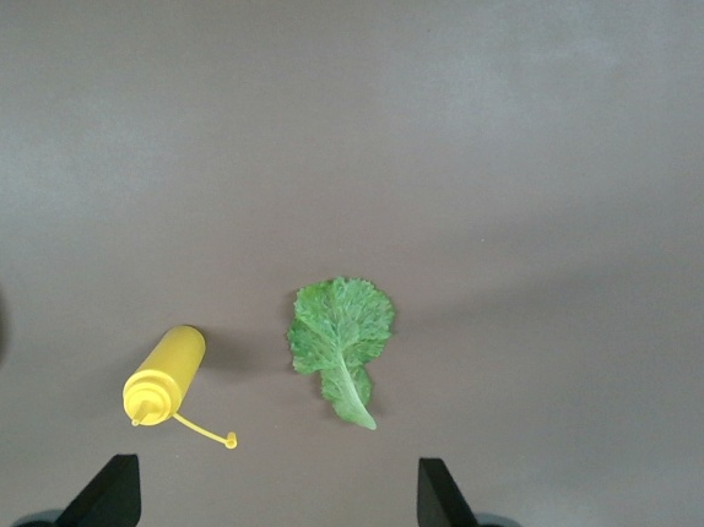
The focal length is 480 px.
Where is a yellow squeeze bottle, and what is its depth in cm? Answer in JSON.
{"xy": [155, 391], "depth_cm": 37.7}
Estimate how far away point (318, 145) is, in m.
0.484
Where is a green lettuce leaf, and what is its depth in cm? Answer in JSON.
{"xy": [340, 330], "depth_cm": 51.3}
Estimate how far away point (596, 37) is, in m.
0.477
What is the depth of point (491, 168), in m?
0.501
